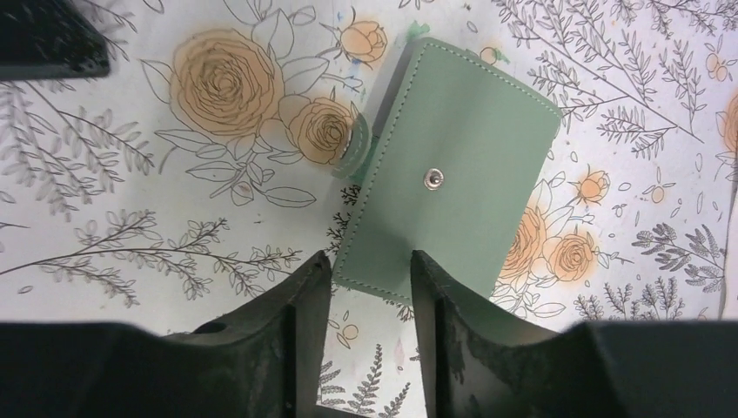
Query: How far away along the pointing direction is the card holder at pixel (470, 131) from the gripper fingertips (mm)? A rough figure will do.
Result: It's 43 millimeters.
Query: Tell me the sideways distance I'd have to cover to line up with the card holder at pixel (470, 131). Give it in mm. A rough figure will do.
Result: 41 millimeters to the right.
